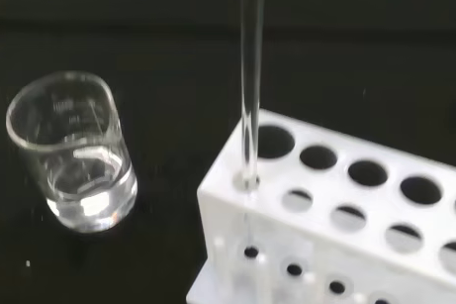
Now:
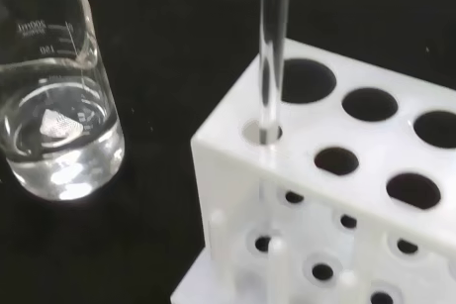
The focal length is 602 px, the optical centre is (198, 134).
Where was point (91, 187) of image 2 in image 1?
[114, 219]
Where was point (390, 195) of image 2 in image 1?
[333, 223]
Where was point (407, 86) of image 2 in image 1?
[343, 143]
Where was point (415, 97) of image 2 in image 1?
[350, 151]
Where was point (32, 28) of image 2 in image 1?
[63, 104]
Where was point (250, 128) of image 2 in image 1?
[237, 178]
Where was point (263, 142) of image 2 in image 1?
[247, 188]
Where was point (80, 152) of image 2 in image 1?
[104, 195]
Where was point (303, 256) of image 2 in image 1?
[280, 260]
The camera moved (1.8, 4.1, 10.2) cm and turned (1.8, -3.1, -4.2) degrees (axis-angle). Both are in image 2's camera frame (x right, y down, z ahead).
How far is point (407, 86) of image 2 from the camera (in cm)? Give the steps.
Same point in image 1: (343, 143)
Lens distortion: small
Without the rotation = (343, 143) rotated by (-1.8, 3.1, 4.2) degrees = (376, 174)
Disparity in y = 174 − 86 = 88 px
Pixels from centre = 174 − 134 = 40 px
Depth = (focal length × move down − pixels from centre × move ahead) / disparity = (602 × 4.1 − 40 × 10.2) / 88 = (2468.2 − 408) / 88 = 2060.2 / 88 = 23.4 cm
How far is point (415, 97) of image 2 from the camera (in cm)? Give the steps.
Same point in image 1: (350, 151)
Lens distortion: small
Without the rotation = (350, 151) rotated by (-1.8, 3.1, 4.2) degrees = (383, 183)
Disparity in y = 183 − 97 = 86 px
Pixels from centre = 183 − 134 = 49 px
Depth = (focal length × move down − pixels from centre × move ahead) / disparity = (602 × 4.1 − 49 × 10.2) / 86 = (2468.2 − 499.8) / 86 = 1968.4 / 86 = 22.9 cm
